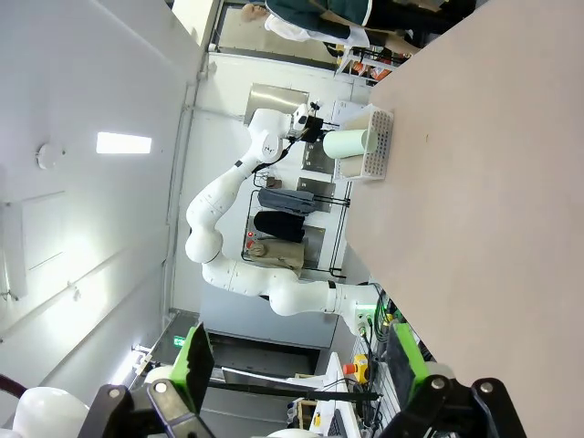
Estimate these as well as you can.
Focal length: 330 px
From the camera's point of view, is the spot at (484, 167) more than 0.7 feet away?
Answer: Yes.
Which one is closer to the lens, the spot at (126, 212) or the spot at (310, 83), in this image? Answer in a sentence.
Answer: In this photo, of the spot at (126, 212) and the spot at (310, 83), the one closer to the camera is the spot at (126, 212).
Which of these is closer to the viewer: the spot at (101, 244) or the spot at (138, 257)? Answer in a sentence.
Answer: Between the spot at (101, 244) and the spot at (138, 257), the one more in the foreground is the spot at (101, 244).
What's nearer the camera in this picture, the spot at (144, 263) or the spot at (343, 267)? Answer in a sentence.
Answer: In this photo, of the spot at (144, 263) and the spot at (343, 267), the one closer to the camera is the spot at (144, 263).
